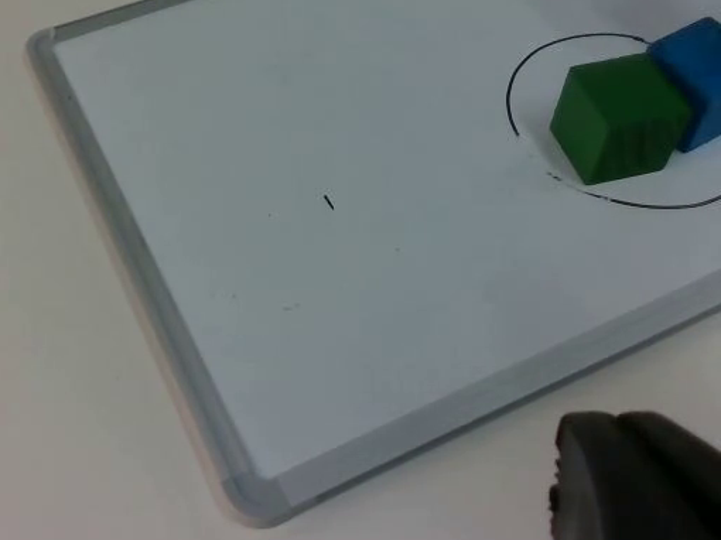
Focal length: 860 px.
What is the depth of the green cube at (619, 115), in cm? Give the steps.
Real span ≈ 6.8 cm
Edge pixels: (609, 61), (632, 176)
Span in the image = √((632 − 609)² + (176 − 61)²) = 117 px
Depth = focal length × real span ÷ span in the image = 860 × 6.8 ÷ 117 = 50.0 cm
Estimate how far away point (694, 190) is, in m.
0.505
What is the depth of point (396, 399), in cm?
42.6
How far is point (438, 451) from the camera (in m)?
0.410
